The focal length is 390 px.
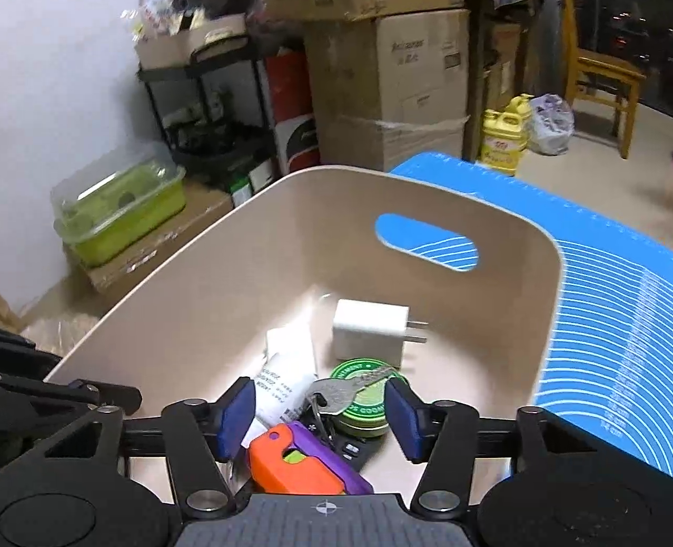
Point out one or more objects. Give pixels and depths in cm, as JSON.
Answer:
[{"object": "blue mat", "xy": [644, 348], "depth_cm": 27.0}, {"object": "green tin", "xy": [370, 419], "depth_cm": 20.8}, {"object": "chair", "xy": [597, 68], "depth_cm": 129.9}]

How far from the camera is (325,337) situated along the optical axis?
323 millimetres

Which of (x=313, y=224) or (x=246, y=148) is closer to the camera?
(x=313, y=224)

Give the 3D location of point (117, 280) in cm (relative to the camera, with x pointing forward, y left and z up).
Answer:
(78.5, 48.9, -0.9)

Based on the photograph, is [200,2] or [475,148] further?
[475,148]

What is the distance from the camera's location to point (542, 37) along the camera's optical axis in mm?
1495

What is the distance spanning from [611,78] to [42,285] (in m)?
2.412

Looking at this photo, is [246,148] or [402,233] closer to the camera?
[402,233]

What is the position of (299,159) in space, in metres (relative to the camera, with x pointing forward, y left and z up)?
(1.124, 0.106, 0.337)

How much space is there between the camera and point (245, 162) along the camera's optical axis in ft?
3.360

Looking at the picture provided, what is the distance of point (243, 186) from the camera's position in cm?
105.4

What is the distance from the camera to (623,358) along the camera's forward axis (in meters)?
0.268

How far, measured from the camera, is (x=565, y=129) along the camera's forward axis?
1.399 metres

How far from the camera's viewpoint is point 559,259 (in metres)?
0.195

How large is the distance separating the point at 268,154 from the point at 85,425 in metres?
1.072

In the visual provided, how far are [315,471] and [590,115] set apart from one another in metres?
2.481

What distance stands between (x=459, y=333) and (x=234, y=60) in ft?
2.778
